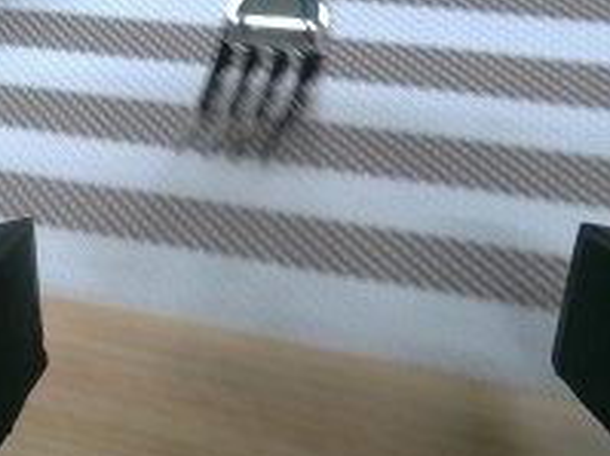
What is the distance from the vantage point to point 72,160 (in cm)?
14.4

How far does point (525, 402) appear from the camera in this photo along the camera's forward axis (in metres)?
0.122

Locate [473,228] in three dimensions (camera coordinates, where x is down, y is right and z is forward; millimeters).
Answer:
(0, 32, 134)

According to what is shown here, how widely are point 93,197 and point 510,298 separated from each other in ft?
0.284

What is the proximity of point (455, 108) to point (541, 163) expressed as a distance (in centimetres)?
2.1

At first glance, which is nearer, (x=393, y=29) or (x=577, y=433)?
(x=577, y=433)

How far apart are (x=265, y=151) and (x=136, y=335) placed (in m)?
0.047

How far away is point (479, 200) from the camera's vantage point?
0.448 ft

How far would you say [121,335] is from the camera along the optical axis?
0.128 m

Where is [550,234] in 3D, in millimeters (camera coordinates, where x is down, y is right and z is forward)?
(1, 46, 133)

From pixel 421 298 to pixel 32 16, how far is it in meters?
0.116

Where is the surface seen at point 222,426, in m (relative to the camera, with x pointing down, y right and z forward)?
(0.036, -0.015, 0.121)

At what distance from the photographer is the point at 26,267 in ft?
0.279

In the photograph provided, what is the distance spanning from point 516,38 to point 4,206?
4.65 inches

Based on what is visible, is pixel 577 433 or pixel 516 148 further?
pixel 516 148

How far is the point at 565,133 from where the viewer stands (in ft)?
0.465

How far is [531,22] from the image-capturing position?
15.3 cm

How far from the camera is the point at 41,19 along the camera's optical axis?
16.0 cm

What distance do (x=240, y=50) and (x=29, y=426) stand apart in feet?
0.305

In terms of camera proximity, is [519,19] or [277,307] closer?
[277,307]

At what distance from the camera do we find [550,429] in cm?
12.0
